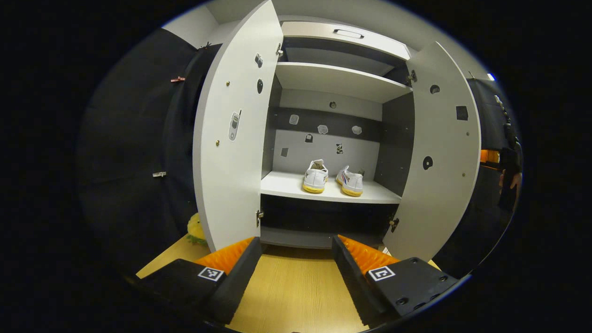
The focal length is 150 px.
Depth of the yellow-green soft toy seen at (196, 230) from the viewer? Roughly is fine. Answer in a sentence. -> From the viewpoint of this photo, the yellow-green soft toy seen at (196, 230) is 45 centimeters away.
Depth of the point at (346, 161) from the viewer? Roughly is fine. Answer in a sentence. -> From the viewpoint of this photo, the point at (346, 161) is 64 centimeters away.
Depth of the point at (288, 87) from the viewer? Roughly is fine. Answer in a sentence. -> From the viewpoint of this photo, the point at (288, 87) is 59 centimeters away.
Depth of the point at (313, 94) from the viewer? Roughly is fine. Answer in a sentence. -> From the viewpoint of this photo, the point at (313, 94) is 60 centimeters away.
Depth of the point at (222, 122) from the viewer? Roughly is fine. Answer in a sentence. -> From the viewpoint of this photo, the point at (222, 122) is 18 centimeters away.
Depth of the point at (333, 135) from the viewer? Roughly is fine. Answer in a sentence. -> From the viewpoint of this photo, the point at (333, 135) is 63 centimeters away.
